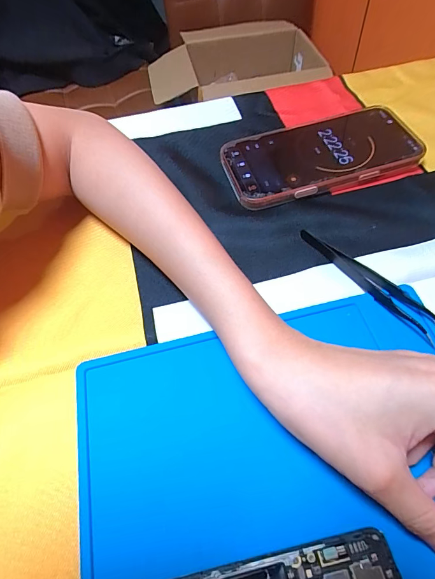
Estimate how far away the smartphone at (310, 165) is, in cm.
31.4
